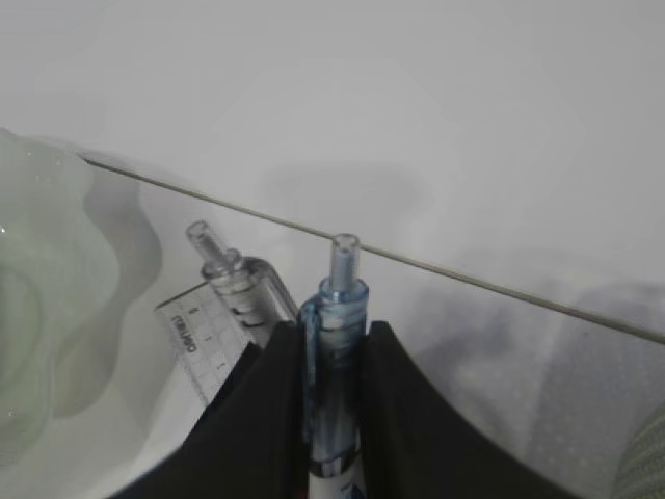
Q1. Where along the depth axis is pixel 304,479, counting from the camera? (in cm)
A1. Around 11 cm

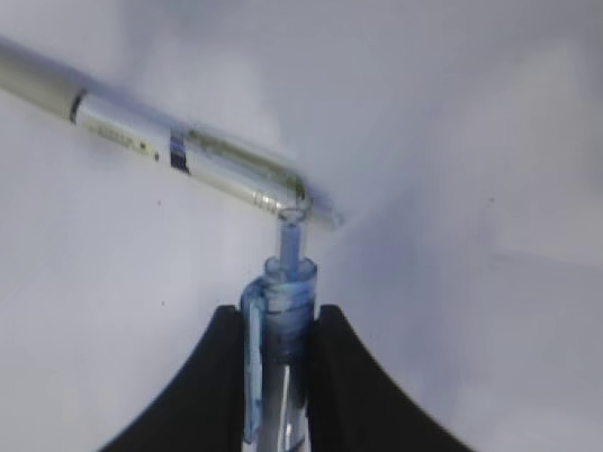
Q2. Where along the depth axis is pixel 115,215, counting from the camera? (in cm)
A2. Around 20 cm

